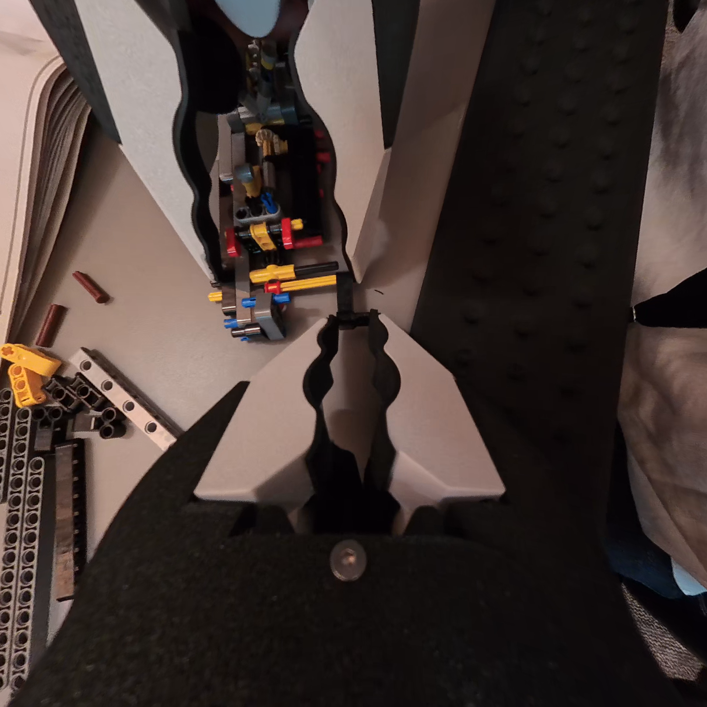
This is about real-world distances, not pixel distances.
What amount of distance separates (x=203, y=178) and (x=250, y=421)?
0.343ft

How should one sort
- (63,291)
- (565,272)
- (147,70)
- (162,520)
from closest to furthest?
(162,520) < (147,70) < (565,272) < (63,291)

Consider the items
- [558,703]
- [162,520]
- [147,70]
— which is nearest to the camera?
[558,703]

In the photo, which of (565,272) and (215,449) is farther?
(565,272)

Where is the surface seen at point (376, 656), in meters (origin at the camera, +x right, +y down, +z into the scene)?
(0.003, 0.041, 0.040)

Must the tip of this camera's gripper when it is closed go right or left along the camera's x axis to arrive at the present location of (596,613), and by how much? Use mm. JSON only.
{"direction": "right", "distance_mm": 38}

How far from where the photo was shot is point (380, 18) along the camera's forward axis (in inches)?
3.30

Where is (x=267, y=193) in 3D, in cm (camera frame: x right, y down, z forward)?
(-4.4, -8.2, 15.2)

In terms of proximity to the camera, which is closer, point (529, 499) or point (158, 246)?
point (529, 499)

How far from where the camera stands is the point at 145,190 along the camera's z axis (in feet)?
0.586

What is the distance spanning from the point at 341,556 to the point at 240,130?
0.689 ft

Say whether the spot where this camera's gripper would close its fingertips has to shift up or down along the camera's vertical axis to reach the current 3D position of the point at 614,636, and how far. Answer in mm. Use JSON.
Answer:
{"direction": "down", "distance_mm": 57}

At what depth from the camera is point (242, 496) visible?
0.207ft

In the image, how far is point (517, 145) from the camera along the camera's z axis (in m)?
0.160

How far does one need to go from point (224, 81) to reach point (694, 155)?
0.230 m

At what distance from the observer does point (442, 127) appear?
18.5 centimetres

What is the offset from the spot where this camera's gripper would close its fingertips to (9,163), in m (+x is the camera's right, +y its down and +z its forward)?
(-0.183, -0.087, 0.005)

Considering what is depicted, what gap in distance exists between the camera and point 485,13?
20.0cm

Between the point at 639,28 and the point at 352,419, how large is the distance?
0.913 feet

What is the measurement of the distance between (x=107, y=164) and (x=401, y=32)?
192mm

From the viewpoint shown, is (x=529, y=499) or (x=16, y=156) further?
(x=16, y=156)

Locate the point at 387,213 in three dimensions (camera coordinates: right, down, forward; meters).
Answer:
(0.020, -0.083, 0.175)

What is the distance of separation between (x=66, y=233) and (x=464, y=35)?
28.1 cm

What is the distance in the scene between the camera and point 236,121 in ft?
0.544

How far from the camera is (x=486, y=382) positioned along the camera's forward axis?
5.39 inches

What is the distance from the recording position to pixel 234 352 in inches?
6.33

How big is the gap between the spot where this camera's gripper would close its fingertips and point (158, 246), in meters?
0.124
